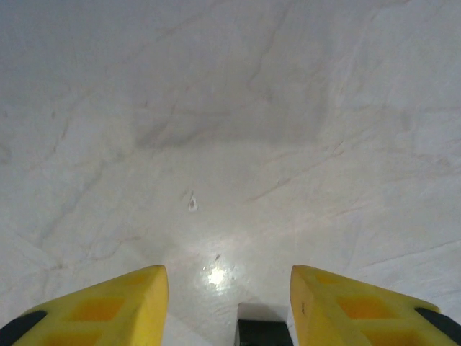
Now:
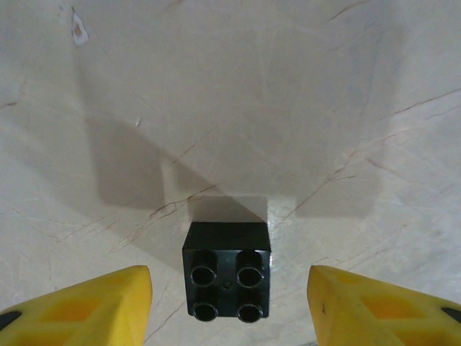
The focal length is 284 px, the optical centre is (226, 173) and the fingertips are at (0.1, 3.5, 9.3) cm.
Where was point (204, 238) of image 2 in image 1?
[249, 334]
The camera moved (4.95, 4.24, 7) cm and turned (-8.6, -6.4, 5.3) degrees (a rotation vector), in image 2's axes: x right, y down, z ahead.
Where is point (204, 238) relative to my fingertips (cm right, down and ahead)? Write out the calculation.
Same point in image 1: (249, 334)
Lens distortion: small
With the camera's turn undone = (249, 334) rotated by (8.6, 6.4, -5.3) degrees = (291, 280)
Shift in x = 291 - 204 = 87 px
Pixels from centre = 291 - 226 = 65 px
Depth = (focal length · move right - pixels from centre · move ahead) / shift = (284 · 4.95 - 65 · 7) / 87 = (1405.8 - 455) / 87 = 950.8 / 87 = 10.9 cm
Right of the camera = (x - centre x) · depth / focal length = (204 - 226) · 10.9 / 284 = -0.8 cm
Down from the camera = (y - centre y) · depth / focal length = (238 - 173) · 10.9 / 284 = 2.5 cm
Offset = (right, down, depth) - fingertips = (-0.8, 2.5, 10.9) - (0.1, 3.5, 9.3) = (-0.9, -1.0, 1.6) cm
Is that point where the fingertips would close? no
